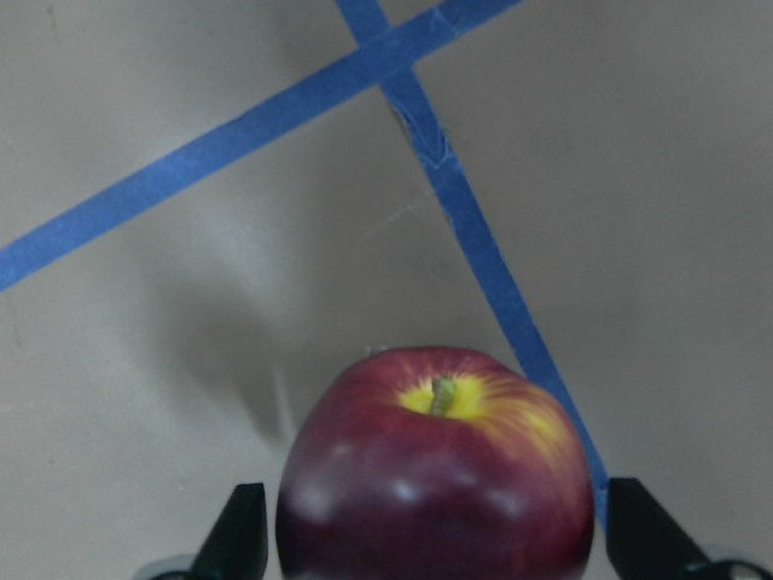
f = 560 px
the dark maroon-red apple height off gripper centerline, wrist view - up by 0.8 inches
